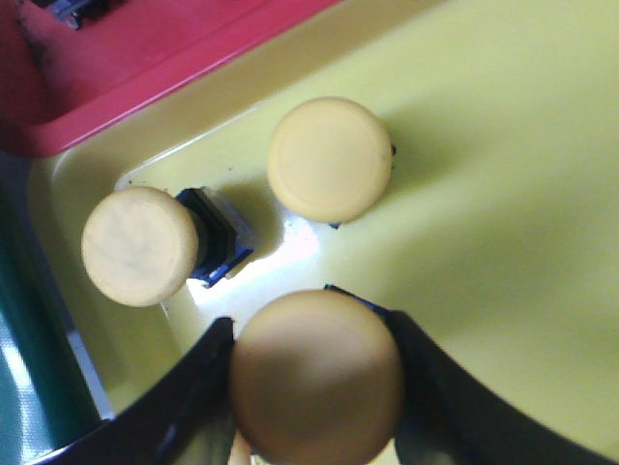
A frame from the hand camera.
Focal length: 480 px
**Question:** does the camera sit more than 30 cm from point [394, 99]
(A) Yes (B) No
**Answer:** B

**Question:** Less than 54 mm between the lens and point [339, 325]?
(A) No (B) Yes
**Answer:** A

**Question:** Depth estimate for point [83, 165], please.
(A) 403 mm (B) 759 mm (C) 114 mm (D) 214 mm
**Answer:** D

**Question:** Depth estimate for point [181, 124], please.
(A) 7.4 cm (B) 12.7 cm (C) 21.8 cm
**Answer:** C

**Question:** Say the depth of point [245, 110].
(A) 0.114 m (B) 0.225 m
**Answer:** B

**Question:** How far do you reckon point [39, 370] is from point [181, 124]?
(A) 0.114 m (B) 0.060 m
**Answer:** A

